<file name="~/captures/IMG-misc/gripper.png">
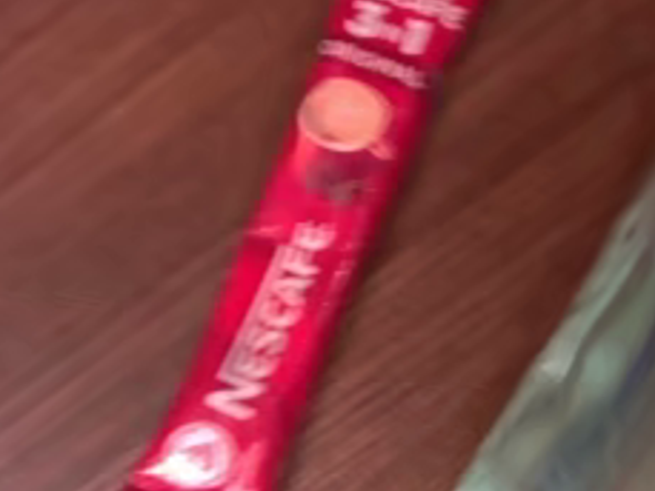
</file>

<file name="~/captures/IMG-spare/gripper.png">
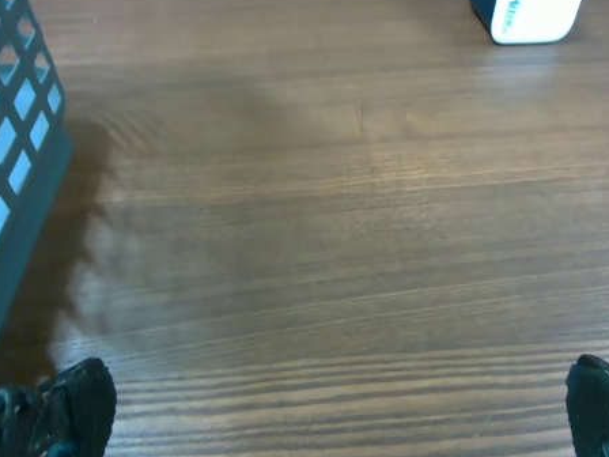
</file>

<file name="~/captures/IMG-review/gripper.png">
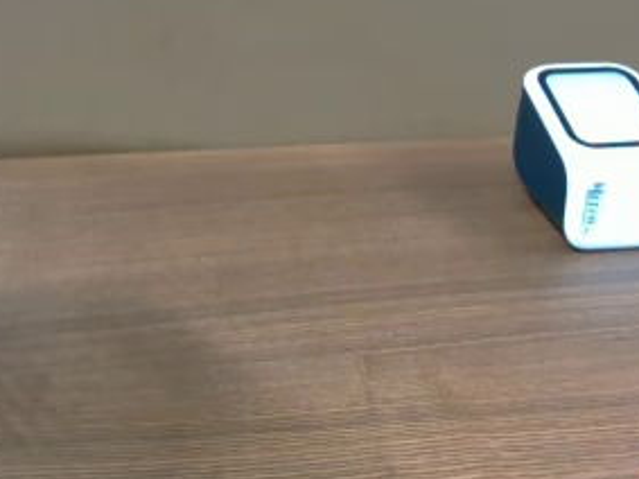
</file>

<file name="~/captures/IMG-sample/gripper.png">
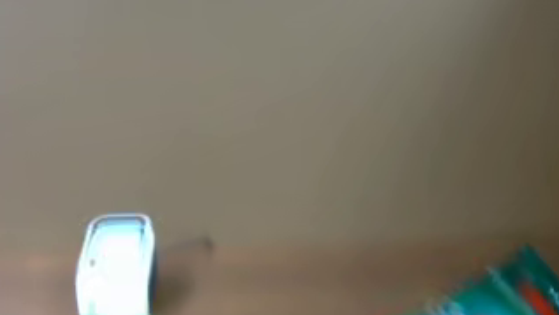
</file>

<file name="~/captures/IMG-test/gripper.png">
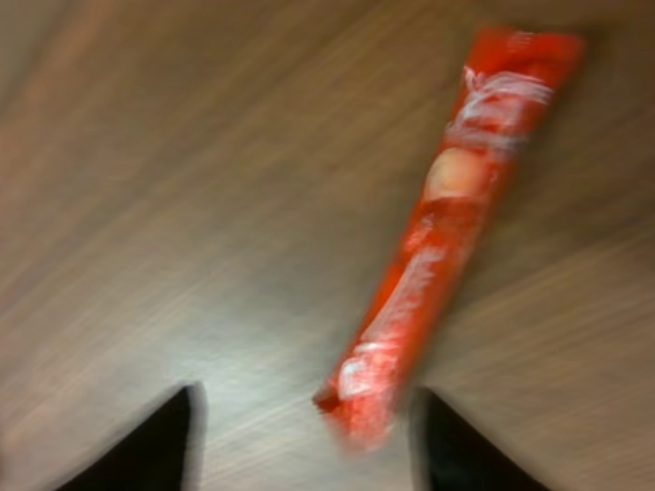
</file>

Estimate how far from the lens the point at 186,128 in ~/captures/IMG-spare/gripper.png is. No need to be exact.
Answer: About 361mm from the camera.
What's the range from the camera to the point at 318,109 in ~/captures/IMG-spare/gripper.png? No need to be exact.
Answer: Somewhere near 372mm.
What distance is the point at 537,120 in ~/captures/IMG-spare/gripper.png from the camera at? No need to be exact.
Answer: Approximately 357mm.
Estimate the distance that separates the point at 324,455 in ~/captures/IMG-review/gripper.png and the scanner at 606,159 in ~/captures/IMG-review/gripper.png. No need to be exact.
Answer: I'd say 264mm.
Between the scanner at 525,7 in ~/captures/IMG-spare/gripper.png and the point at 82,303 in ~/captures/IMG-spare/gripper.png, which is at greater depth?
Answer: The farther one is the scanner at 525,7 in ~/captures/IMG-spare/gripper.png.
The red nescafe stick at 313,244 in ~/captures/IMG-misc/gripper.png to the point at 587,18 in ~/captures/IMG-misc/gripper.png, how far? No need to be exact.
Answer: About 86mm apart.
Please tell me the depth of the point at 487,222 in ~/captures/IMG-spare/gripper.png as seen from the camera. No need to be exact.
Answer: It's about 291mm away.
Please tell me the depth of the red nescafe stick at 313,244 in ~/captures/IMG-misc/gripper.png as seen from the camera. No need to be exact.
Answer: It's roughly 217mm from the lens.
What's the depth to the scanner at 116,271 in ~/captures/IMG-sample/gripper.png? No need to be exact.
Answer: Around 744mm.
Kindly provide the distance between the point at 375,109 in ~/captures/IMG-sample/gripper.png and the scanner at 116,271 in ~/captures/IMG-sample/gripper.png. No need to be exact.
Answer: Straight line: 423mm.
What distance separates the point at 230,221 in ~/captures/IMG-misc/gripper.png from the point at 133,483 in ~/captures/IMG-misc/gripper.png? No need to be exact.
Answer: Straight line: 65mm.
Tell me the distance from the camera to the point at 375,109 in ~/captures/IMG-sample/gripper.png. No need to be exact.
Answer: Depth: 837mm.
